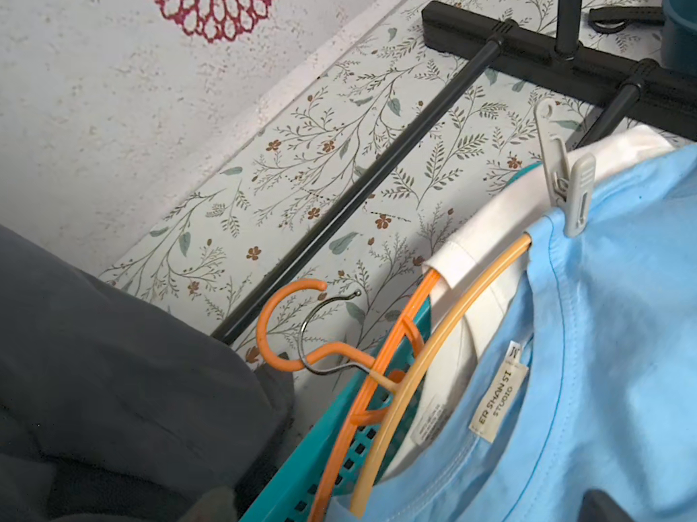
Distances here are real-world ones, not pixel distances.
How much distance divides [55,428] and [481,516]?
25.2 cm

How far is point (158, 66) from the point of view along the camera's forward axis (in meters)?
0.51

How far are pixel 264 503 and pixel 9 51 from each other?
0.42 m

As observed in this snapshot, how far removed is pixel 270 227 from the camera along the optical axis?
1.640ft

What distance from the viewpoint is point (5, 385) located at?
0.28 m

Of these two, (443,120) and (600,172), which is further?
(443,120)

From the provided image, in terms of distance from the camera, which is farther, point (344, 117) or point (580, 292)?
point (344, 117)

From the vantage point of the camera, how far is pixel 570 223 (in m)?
0.24

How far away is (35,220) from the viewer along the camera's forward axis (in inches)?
20.39

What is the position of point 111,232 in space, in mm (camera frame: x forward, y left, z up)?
(569, 266, 32)

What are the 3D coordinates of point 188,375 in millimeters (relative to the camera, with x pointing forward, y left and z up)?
(351, 112, -78)

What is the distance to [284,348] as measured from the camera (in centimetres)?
41.9

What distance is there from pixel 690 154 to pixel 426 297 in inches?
6.73

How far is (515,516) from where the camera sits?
0.624 ft

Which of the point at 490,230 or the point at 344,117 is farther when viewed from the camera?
the point at 344,117

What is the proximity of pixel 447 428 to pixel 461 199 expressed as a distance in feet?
0.80

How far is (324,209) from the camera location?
1.596 feet
